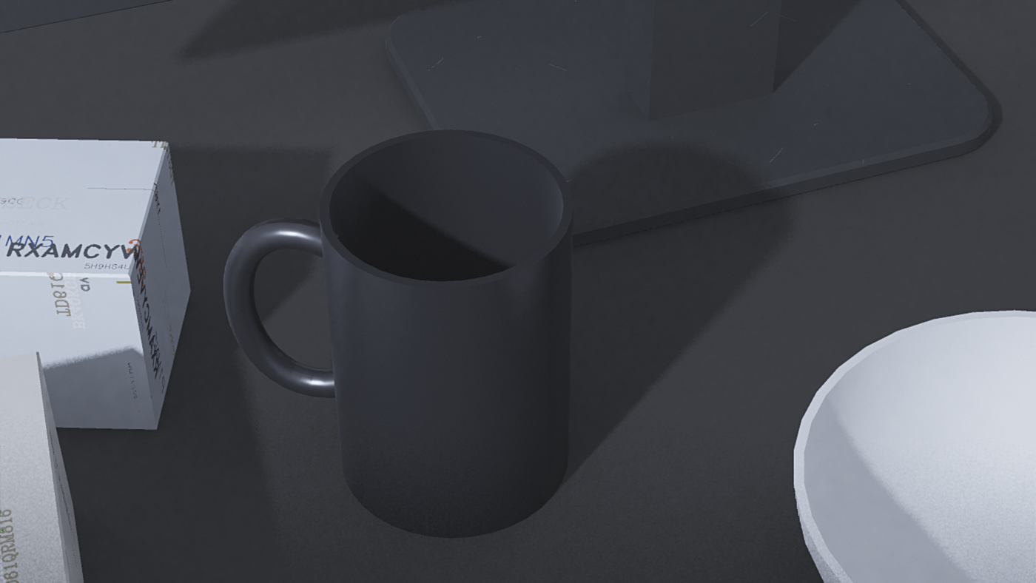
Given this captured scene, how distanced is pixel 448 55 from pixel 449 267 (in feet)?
0.635

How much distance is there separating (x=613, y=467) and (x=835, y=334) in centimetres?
10.6

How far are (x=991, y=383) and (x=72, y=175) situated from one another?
1.038 ft

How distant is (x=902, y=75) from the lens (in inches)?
32.48

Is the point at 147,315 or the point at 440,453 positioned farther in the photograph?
the point at 147,315

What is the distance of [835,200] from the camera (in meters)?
0.779

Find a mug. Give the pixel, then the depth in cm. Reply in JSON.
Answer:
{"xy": [435, 351], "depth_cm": 59.2}

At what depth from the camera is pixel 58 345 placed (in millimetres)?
659

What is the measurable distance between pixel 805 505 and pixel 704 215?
8.22 inches

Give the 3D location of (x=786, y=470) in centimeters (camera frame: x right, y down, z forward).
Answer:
(9.1, 6.0, 66.9)

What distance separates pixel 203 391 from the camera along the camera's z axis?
0.699 metres

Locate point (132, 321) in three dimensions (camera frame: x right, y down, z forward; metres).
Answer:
(-0.126, 0.010, 0.651)

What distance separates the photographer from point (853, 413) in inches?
24.93

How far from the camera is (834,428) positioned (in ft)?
2.052

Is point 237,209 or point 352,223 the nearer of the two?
point 352,223

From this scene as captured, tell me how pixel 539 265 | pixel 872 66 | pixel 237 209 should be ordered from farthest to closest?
pixel 872 66
pixel 237 209
pixel 539 265

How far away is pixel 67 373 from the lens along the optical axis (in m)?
0.667

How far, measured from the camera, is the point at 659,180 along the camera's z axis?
2.534ft
